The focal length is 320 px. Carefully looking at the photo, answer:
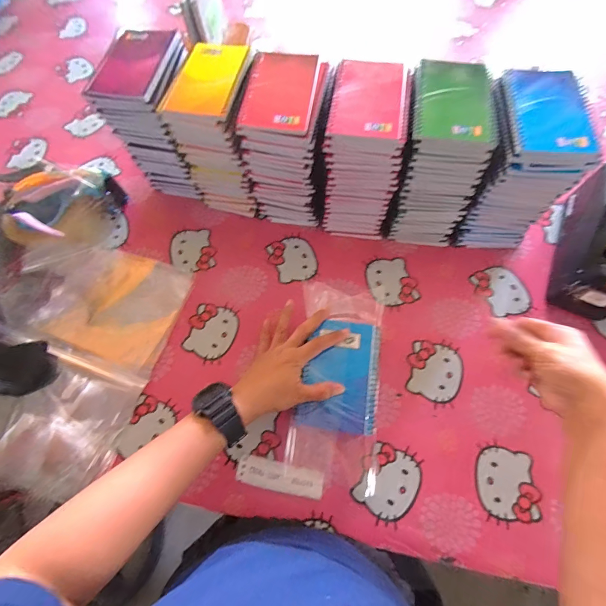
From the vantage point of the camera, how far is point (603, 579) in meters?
0.237

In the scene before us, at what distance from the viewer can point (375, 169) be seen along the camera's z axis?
15.84 inches

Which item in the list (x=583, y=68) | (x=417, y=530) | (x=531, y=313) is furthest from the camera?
(x=583, y=68)

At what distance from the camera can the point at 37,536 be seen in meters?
0.256

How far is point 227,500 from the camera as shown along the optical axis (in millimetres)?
393

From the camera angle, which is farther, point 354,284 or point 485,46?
point 485,46

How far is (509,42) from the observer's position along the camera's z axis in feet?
2.302

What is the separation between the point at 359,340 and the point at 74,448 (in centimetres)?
38.8

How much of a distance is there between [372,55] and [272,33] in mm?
232

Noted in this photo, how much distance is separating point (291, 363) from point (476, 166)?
1.045 feet

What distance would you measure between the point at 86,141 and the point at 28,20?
47.1 centimetres

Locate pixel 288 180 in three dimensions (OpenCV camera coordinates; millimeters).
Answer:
(-20, -169, 445)

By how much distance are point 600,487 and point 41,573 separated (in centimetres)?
43.5

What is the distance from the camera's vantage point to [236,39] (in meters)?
0.698

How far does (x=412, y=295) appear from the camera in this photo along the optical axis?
48.3 centimetres

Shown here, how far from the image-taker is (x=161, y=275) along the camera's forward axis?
0.498 m

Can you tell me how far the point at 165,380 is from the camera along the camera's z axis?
450mm

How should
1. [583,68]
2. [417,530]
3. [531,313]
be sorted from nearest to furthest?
[417,530], [531,313], [583,68]

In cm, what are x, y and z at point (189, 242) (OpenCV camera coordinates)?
(-18.7, -10.1, 52.9)

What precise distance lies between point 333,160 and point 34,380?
1.618ft

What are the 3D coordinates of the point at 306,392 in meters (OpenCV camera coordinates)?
(0.004, 0.102, 0.366)

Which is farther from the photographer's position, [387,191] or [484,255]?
[484,255]

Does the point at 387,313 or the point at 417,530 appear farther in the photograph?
the point at 387,313
